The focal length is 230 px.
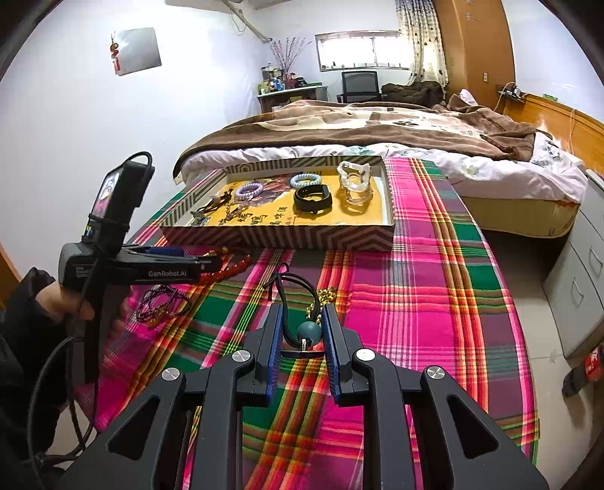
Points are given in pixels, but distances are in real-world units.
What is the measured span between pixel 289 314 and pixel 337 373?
0.439 ft

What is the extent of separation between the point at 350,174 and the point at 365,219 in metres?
0.09

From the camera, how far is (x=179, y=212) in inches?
13.61

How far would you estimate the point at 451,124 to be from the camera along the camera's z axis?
1029 millimetres

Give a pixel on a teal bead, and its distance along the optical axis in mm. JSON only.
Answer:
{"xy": [308, 332], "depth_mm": 109}

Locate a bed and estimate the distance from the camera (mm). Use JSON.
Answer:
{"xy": [378, 132], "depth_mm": 831}

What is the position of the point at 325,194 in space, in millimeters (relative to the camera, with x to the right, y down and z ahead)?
(34, -81, 314)

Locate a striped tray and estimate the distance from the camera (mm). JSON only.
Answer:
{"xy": [279, 238], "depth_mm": 260}

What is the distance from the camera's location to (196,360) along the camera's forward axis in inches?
6.82

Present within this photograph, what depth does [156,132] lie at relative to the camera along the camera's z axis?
1.25 metres

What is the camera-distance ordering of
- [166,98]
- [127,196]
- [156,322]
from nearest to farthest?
[127,196] → [156,322] → [166,98]

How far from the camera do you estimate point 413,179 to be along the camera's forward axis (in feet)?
1.21

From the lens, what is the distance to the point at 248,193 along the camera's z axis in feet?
1.24

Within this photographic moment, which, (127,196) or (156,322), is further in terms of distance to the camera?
(156,322)

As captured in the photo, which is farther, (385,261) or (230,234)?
(230,234)

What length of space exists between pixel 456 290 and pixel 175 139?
1891 millimetres

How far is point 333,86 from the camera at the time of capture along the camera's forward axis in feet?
7.60

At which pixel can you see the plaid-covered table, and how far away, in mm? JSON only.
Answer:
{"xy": [415, 302], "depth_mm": 186}

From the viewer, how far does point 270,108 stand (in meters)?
2.45

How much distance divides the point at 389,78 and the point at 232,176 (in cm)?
272.6

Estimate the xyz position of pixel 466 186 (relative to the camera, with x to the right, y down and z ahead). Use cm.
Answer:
(52.2, -20.9, 57.3)
